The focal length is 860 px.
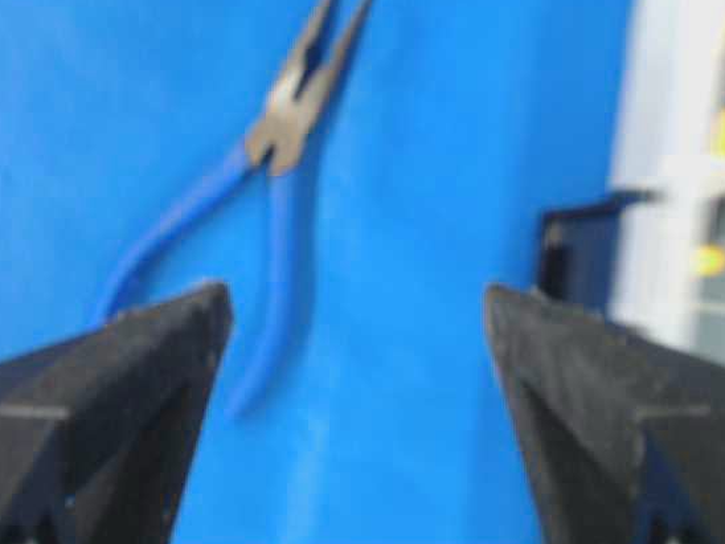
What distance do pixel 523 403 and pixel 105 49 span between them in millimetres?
208

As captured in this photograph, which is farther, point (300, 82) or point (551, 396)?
point (300, 82)

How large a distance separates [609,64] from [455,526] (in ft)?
0.528

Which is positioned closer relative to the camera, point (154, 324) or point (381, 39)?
point (154, 324)

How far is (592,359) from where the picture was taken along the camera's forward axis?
0.354 feet

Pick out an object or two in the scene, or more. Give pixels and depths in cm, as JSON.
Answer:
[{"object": "nipper", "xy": [281, 142], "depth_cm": 27.6}]

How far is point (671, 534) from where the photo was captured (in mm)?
84

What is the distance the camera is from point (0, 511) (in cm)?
7.6

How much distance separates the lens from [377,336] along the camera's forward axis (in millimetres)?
284

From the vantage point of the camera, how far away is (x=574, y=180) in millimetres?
283

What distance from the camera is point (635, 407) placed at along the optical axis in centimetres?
9.2

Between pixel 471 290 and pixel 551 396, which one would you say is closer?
pixel 551 396

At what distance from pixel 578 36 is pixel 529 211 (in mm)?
60

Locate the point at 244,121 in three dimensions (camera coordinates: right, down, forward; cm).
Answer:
(-3.9, -5.0, 28.5)

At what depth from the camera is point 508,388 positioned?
0.460 ft

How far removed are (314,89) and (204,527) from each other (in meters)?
0.147

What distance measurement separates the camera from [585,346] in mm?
113

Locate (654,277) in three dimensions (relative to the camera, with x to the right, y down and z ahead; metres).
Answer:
(0.074, 0.001, 0.218)
